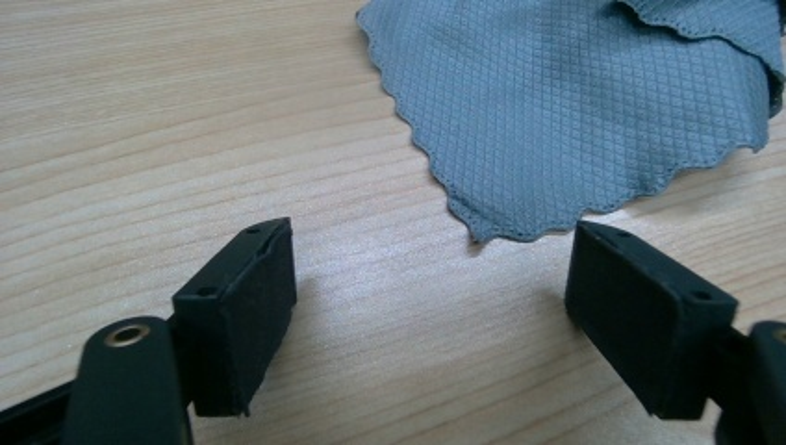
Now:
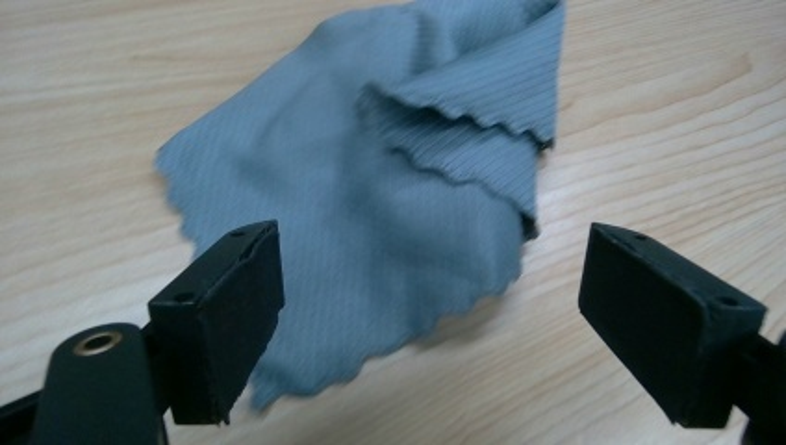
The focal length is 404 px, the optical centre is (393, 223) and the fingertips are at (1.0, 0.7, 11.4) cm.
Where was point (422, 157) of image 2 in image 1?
[649, 15]
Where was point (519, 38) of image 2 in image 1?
out of view
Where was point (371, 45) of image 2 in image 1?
out of view
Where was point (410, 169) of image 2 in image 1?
[629, 32]
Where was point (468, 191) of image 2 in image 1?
[705, 49]
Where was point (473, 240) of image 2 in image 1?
[716, 96]
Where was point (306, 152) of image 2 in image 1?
[503, 22]
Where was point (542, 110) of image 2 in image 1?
out of view
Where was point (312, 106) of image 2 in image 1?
out of view
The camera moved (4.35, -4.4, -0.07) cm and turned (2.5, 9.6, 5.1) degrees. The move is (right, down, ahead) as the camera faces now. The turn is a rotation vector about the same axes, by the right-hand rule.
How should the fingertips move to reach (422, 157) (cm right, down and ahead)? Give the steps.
Match in image 1: (649, 15)
Lens distortion: small
Without the rotation = (649, 15) rotated by (-2.5, -9.6, -5.1) degrees = (542, 36)
Disparity in y = 36 - 157 = -121 px
Pixels from centre = 36 - 223 = -187 px
Depth = (focal length × move down - pixels from centre × move ahead) / disparity = (404 × (-4.4) - (-187) × (-0.07)) / (-121) = (-1777.6 - 13.09) / (-121) = -1790.69 / (-121) = 14.8 cm
Right of the camera = (x - centre x) × depth / focal length = (422 - 393) × 14.8 / 404 = 1.1 cm
Down from the camera = (y - centre y) × depth / focal length = (157 - 223) × 14.8 / 404 = -2.4 cm
Offset = (right, down, depth) - fingertips = (1.1, -2.4, 14.8) - (1.0, 0.7, 11.4) = (0.1, -3.1, 3.4) cm
Between the fingers? no
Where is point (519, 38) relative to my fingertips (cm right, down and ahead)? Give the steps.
Match in image 1: out of view, so can't triangulate
Depth ≈ 16.7 cm
Right of the camera = (x - centre x) × depth / focal length = (519 - 393) × 16.7 / 404 = 5.2 cm
Down from the camera = (y - centre y) × depth / focal length = (38 - 223) × 16.7 / 404 = -7.6 cm
Offset = (right, down, depth) - fingertips = (5.2, -7.6, 16.7) - (1.0, 0.7, 11.4) = (4.2, -8.3, 5.3) cm
Between the fingers? no
